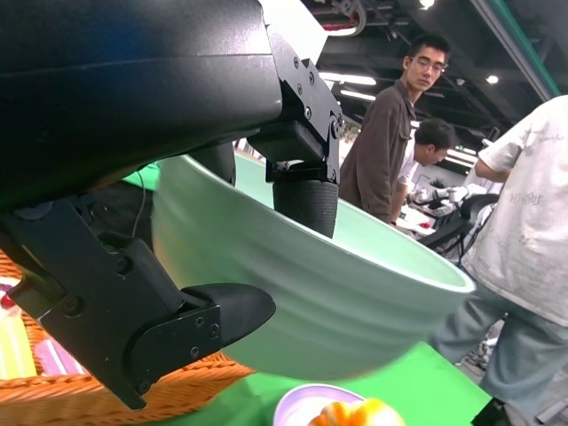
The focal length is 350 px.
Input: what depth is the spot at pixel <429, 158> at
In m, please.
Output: 1.880 m or so.
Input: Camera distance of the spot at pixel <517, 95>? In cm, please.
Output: Close to 462.0 cm.
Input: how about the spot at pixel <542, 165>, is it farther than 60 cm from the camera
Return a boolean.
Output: True
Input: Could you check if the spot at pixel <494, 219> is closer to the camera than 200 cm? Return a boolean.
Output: True
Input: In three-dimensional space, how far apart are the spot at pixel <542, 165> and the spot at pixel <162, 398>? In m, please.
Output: It comes to 1.146 m.
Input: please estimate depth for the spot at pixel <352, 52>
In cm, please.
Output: Its depth is about 499.8 cm.
